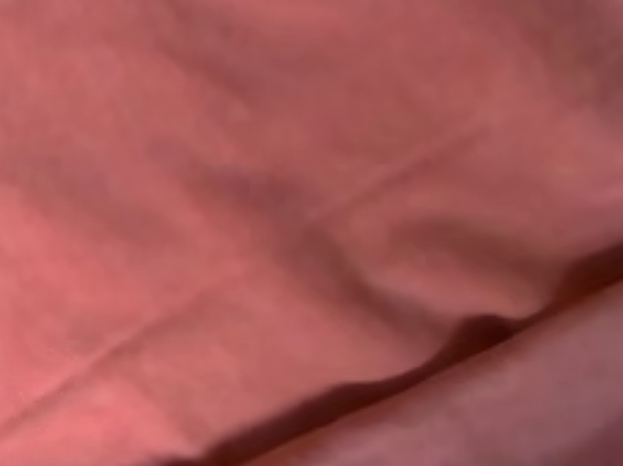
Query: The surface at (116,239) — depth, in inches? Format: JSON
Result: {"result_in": 8.1}
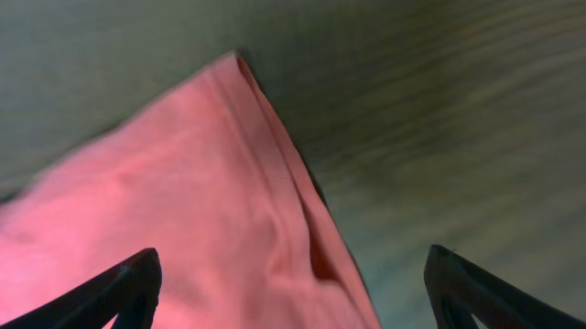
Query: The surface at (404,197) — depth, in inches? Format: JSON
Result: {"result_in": 5.7}
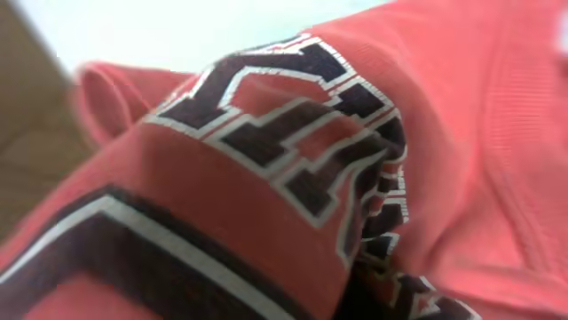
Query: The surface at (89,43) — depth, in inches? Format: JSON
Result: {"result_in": 12.7}
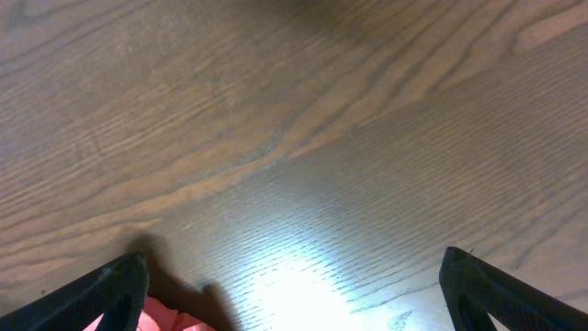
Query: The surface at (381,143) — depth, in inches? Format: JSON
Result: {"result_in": 10.8}
